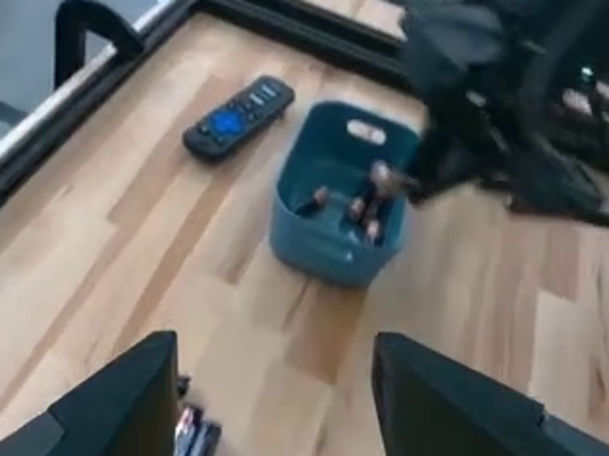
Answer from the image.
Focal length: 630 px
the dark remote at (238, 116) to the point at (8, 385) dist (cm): 31
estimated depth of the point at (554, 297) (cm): 54
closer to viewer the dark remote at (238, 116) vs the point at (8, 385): point at (8, 385)
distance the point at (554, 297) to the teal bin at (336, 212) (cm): 19
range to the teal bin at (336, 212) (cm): 54
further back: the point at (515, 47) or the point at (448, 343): point at (448, 343)
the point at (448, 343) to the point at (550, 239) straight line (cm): 18
